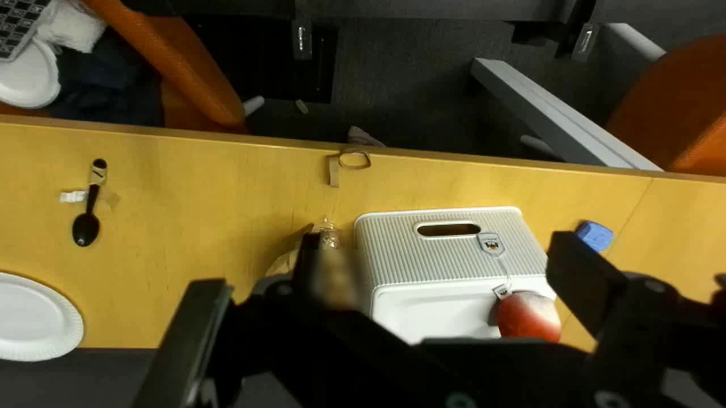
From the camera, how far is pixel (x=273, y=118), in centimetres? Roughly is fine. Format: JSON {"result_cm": 135}
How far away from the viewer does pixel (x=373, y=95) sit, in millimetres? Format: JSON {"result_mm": 1335}
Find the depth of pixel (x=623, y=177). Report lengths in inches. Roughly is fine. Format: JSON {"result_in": 28}
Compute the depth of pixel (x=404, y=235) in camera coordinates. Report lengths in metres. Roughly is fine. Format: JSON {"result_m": 0.64}
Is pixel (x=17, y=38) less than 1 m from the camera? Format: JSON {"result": true}
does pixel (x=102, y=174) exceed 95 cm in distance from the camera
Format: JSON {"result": false}
